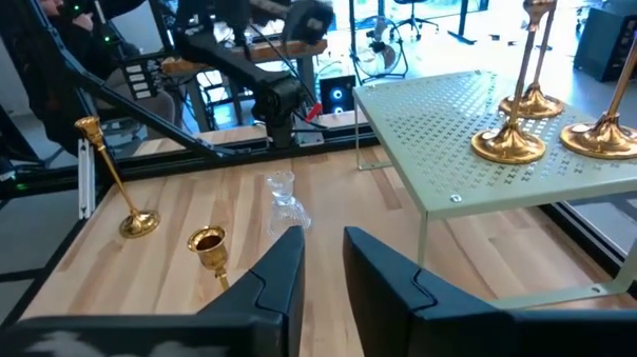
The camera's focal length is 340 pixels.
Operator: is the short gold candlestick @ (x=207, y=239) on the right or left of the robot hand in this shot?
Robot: left
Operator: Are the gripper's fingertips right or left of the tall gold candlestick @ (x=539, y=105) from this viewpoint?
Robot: left
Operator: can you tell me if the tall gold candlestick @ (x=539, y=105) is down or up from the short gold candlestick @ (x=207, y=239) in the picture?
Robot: up
